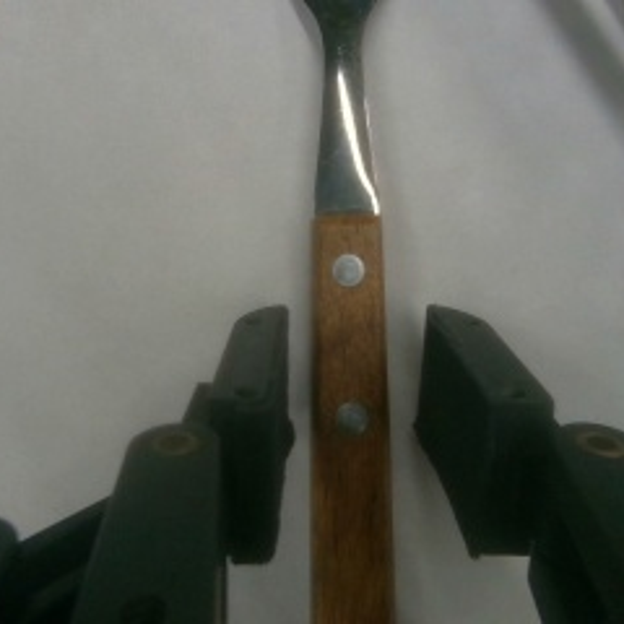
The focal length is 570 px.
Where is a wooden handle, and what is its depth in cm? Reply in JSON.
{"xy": [349, 451], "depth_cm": 8.7}
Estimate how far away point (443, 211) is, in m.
0.12
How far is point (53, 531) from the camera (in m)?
0.06
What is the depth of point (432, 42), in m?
0.12
